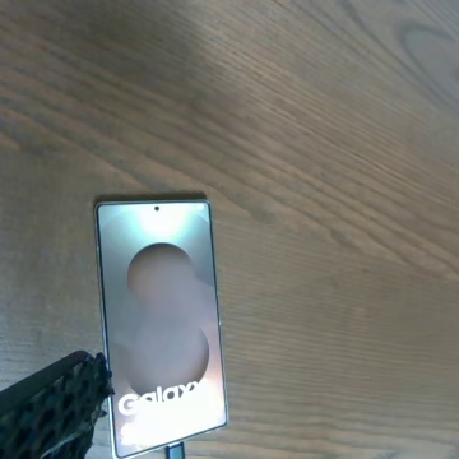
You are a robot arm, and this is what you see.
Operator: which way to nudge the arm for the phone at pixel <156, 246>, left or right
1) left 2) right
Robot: 1
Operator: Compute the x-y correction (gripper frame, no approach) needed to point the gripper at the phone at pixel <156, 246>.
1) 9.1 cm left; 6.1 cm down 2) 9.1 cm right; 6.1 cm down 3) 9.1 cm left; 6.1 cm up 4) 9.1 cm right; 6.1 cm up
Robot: 1
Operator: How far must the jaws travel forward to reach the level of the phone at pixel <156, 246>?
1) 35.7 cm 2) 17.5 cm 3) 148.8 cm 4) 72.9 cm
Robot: 2
